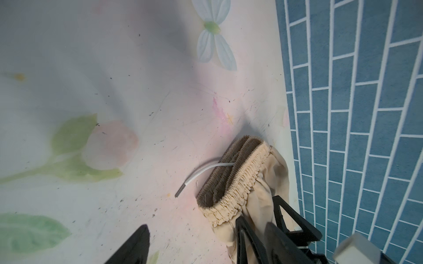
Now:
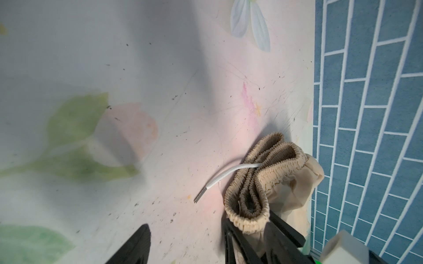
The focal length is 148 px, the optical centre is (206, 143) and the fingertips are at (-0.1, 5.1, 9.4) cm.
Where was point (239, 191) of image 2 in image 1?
[214, 187]
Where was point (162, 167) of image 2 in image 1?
[143, 170]
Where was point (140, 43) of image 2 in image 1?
[120, 75]
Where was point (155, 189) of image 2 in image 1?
[138, 188]
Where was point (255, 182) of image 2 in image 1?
[230, 180]
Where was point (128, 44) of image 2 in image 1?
[112, 77]
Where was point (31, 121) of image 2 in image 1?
[40, 138]
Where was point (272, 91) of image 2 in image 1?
[242, 102]
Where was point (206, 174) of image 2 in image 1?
[183, 175]
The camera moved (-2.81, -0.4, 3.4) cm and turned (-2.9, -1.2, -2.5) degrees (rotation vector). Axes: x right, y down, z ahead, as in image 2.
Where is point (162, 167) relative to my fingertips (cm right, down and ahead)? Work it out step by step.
In image 1: (143, 170)
Lens distortion: small
Without the rotation = (143, 170) rotated by (2.9, 1.2, 2.5) degrees = (146, 159)
Parallax in x = 146 - 162 = -16 px
Pixels from centre = 146 - 206 = -60 px
Depth = (focal length * move right - pixels from centre * move ahead) / parallax = (148 * (-2.81) - (-60) * 3.4) / (-16) = (-415.88 - (-204)) / (-16) = -211.88 / (-16) = 13.2 cm
Right of the camera = (x - centre x) * depth / focal length = (162 - 206) * 13.2 / 148 = -3.9 cm
Down from the camera = (y - centre y) * depth / focal length = (167 - 143) * 13.2 / 148 = 2.1 cm
Offset = (right, down, depth) - fingertips = (-3.9, 2.1, 13.2) - (-0.1, 5.1, 9.4) = (-3.8, -3.0, 3.8) cm
Between the fingers? no
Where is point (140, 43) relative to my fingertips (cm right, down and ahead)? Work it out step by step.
In image 1: (120, 75)
Lens distortion: small
Without the rotation = (120, 75) rotated by (2.9, 1.2, 2.5) degrees = (125, 63)
Parallax in y = 63 - 43 = 20 px
Pixels from centre = 63 - 143 = -80 px
Depth = (focal length * move down - pixels from centre * move ahead) / parallax = (148 * (-0.4) - (-80) * 3.4) / 20 = (-59.2 - (-272)) / 20 = 212.8 / 20 = 10.6 cm
Right of the camera: about -4.8 cm
Down from the camera: about -6.7 cm
Offset = (right, down, depth) - fingertips = (-4.8, -6.7, 10.6) - (-0.1, 5.1, 9.4) = (-4.7, -11.8, 1.2) cm
Between the fingers? no
